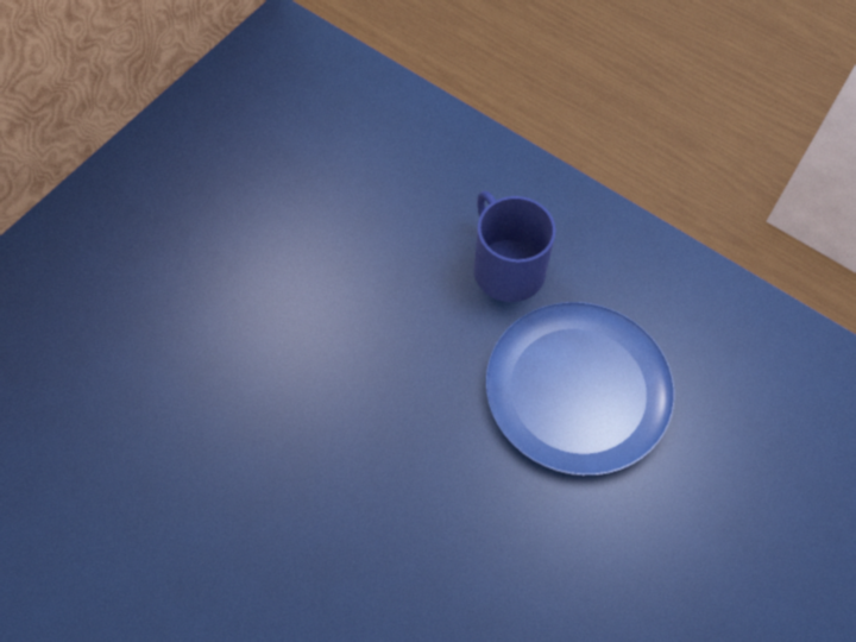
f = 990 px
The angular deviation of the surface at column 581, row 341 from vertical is 90 deg.
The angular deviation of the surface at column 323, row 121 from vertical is 90 deg.
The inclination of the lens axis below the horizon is 63 deg.
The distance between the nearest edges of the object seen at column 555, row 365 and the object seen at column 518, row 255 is 0.9 inches.
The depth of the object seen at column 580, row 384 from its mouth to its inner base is 0.5 inches.
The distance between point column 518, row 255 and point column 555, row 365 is 6.0 inches.
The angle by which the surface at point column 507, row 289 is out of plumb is 0 deg.
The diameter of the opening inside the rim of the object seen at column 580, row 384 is 8.3 inches.
